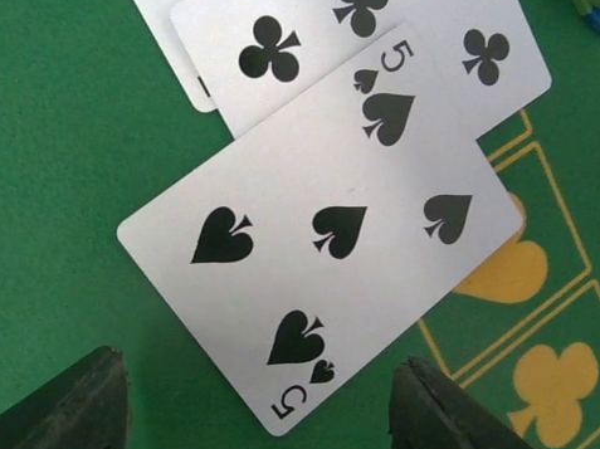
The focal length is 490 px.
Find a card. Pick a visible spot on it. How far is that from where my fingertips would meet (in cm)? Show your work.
Where the fingertips would meet: at (265, 380), depth ≈ 9.5 cm
Card: at (305, 247), depth ≈ 11.5 cm
Ahead = object depth - fingertip depth = 11.5 - 9.5 = 2.0 cm
Right of the fingertips ≈ 0.9 cm
Down from the fingertips ≈ -2.4 cm
Distance = √(ahead² + right² + down²) = √(2.0² + 0.9² + (-2.4)²) = 3.3 cm
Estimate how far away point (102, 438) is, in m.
0.081
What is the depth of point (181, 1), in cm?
10.3
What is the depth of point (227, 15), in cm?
10.6
